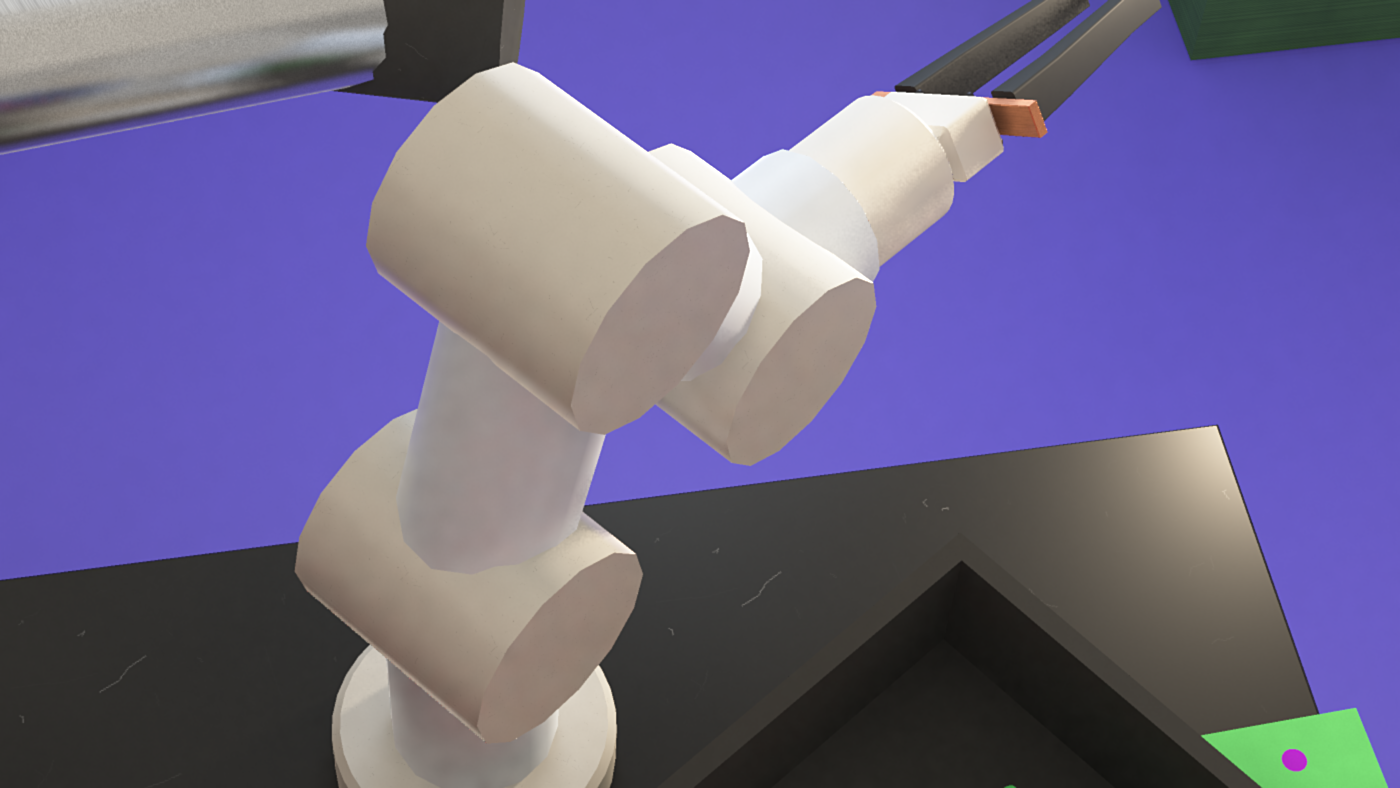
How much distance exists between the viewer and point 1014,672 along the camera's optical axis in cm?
135.7

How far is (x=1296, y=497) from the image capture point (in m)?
2.22

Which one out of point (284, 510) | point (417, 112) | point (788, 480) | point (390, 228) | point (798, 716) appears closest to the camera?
point (390, 228)

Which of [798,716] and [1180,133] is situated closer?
[798,716]

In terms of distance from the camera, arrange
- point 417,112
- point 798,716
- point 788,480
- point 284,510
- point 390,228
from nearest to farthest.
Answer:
1. point 390,228
2. point 798,716
3. point 788,480
4. point 284,510
5. point 417,112

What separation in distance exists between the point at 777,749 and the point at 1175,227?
1.17 meters

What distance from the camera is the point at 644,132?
2.41 m

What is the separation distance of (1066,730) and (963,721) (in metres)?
0.05

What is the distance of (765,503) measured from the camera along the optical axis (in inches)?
56.63

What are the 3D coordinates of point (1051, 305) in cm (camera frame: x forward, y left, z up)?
(232.3, -28.6, 7.2)

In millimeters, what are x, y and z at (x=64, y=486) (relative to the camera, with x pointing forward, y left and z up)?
(2176, 485, -71)

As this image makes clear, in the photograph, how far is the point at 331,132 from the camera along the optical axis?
2395 mm

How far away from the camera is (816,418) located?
2246 mm

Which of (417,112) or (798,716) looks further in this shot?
(417,112)

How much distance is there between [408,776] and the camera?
129.9cm

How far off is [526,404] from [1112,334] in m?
1.27

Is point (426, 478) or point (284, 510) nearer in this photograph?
point (426, 478)

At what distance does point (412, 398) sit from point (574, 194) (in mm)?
1205

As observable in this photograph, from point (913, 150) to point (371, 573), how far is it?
31.8 cm

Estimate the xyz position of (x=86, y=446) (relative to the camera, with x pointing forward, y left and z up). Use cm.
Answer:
(219.9, 47.3, -4.0)

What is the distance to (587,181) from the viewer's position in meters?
1.05

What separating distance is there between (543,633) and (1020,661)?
28.1 centimetres

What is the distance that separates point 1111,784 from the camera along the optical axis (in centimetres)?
134.9
